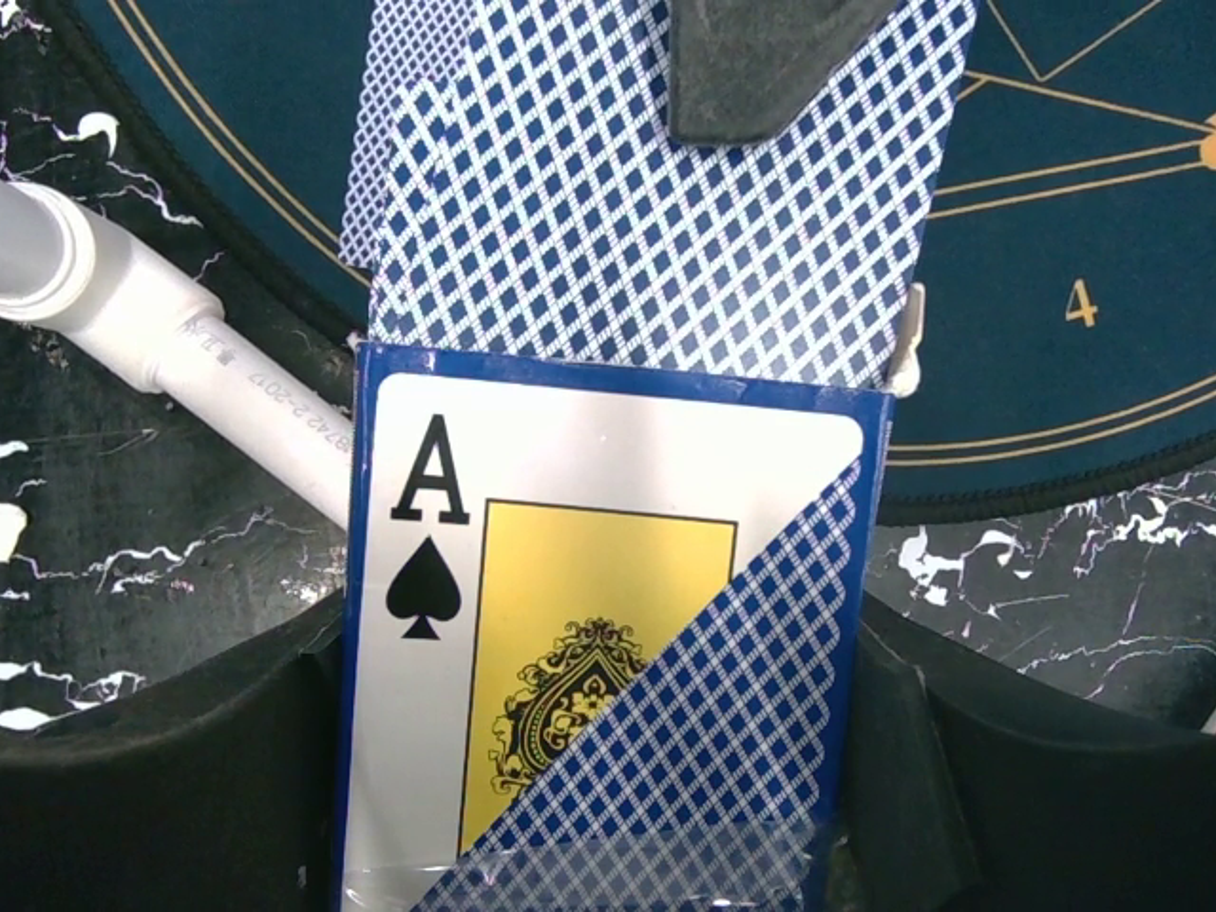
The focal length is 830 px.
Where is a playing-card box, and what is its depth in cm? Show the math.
Position in the image: (610, 513)
Endpoints: (348, 625), (850, 663)
Size in the image = √((850 - 348)² + (663 - 625)²) = 503 px
True size ≈ 6.2 cm
Distance from the camera = focal length · true size / size in the image = 830 · 6.2 / 503 = 10.2 cm
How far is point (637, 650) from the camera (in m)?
0.102
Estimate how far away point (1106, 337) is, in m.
0.270
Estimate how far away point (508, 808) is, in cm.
10.2
